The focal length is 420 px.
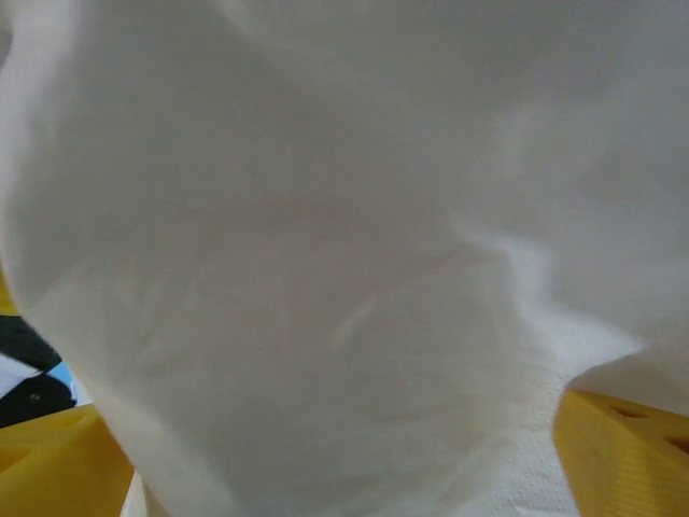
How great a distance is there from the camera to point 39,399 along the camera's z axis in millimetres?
404
